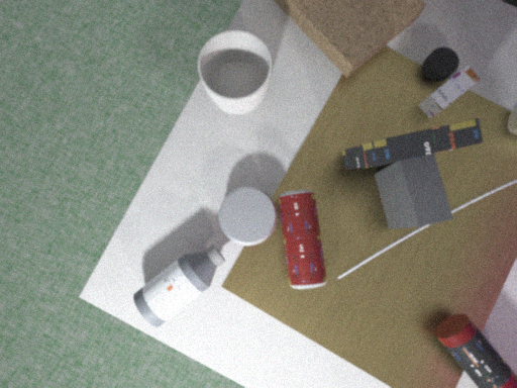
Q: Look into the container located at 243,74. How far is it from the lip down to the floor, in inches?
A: 2.7 inches
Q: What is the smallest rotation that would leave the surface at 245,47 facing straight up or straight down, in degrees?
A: 84 deg
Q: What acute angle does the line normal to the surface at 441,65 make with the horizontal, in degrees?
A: 90 deg
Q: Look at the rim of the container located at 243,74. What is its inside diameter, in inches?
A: 3.9 inches
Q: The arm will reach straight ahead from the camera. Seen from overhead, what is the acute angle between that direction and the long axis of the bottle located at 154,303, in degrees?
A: 52 deg
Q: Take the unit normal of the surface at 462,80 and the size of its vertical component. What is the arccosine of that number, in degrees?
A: 0 deg
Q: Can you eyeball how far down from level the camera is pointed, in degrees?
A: 82 deg
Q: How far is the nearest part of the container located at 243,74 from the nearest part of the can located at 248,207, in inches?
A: 4.6 inches
